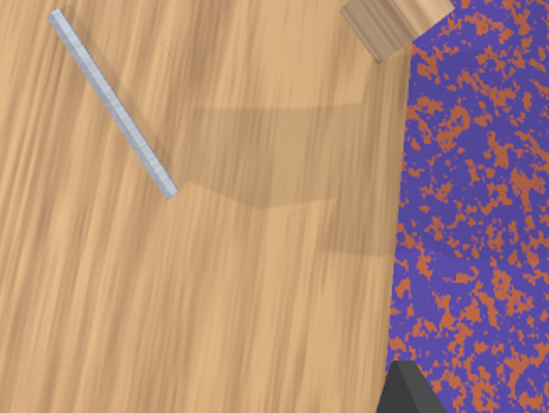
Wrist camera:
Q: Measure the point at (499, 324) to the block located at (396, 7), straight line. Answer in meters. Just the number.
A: 0.121
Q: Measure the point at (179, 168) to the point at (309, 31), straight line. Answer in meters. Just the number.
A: 0.075
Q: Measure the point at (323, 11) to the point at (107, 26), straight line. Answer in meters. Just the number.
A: 0.083
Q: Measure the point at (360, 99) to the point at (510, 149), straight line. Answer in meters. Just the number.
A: 0.069
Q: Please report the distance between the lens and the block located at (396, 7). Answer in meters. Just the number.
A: 0.218
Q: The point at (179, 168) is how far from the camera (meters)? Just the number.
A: 0.196
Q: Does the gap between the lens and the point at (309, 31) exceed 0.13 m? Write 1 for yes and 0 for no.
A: 1
